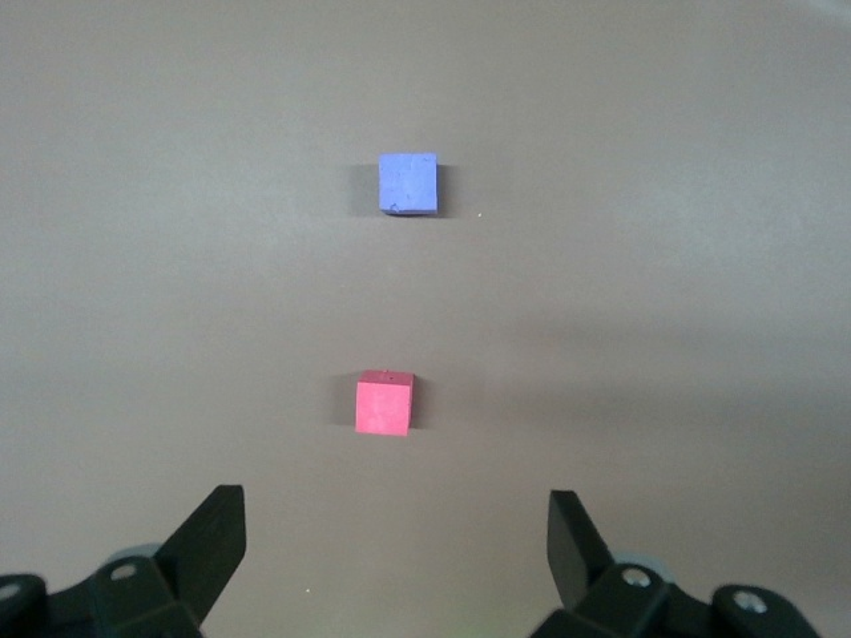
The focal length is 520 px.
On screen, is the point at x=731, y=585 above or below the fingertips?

below

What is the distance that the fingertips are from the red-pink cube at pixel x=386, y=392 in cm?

~41.6 centimetres

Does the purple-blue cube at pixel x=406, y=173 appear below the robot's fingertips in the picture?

no

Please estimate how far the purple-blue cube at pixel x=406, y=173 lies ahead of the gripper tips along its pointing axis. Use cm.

~39.9 centimetres

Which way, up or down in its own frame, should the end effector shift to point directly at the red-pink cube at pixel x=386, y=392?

down

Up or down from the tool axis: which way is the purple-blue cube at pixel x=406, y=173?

up

